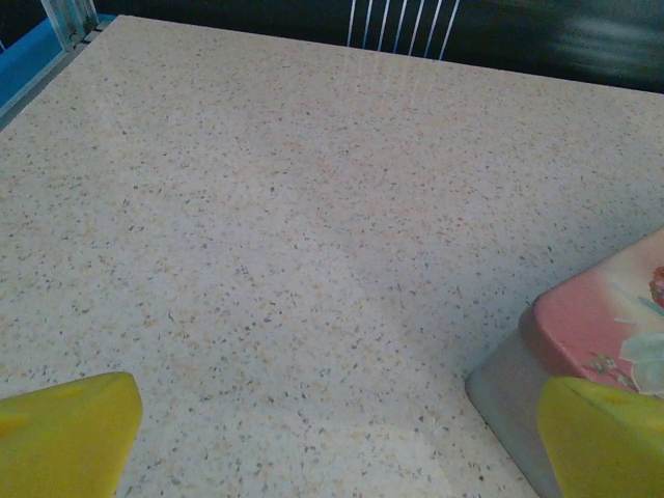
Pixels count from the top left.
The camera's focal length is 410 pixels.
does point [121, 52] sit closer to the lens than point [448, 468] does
nope
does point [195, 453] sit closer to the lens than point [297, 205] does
yep
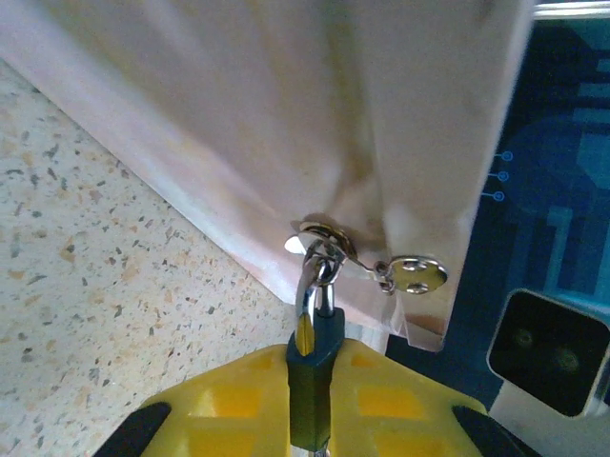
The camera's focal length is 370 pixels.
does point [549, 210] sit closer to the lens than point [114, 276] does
nope
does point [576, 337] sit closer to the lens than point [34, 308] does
nope
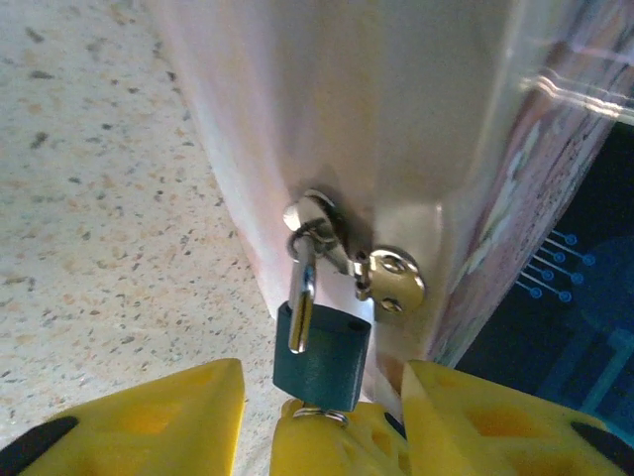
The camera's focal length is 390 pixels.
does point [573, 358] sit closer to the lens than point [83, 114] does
nope
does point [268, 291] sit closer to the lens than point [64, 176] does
nope
